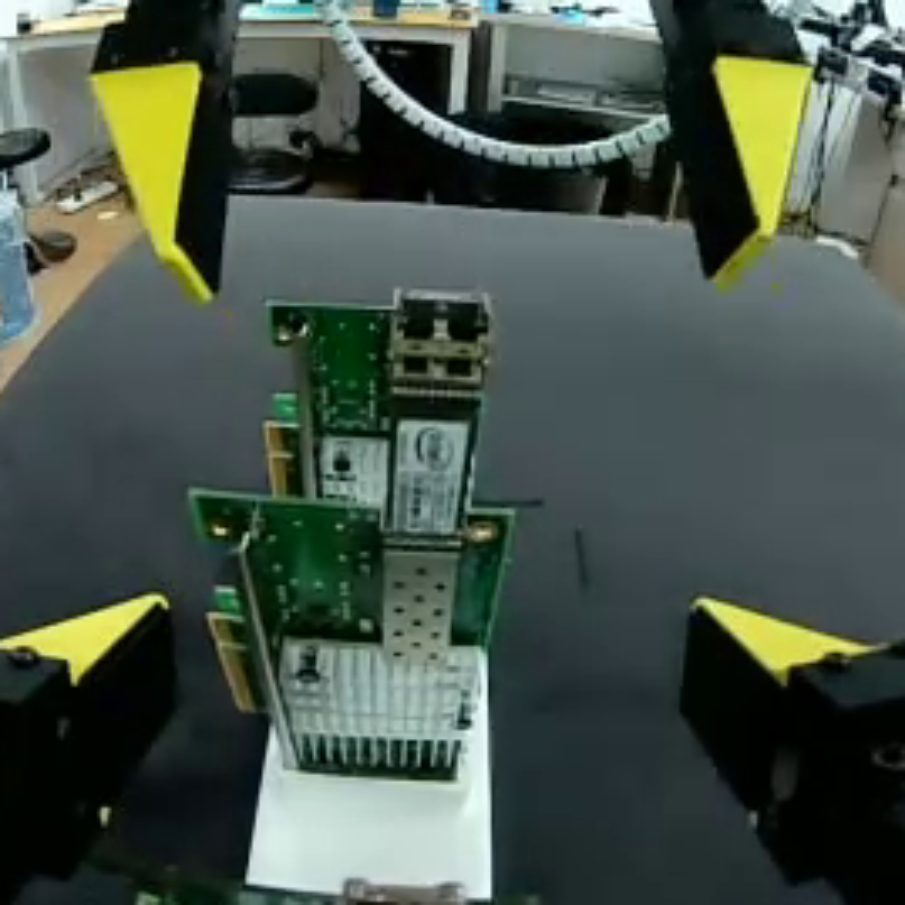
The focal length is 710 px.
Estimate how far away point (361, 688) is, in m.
0.167
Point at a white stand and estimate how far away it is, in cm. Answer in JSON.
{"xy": [321, 832], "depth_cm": 19.3}
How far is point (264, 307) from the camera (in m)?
0.488
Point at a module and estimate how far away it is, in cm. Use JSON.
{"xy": [351, 620], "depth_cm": 15.5}
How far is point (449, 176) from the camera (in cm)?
232.9
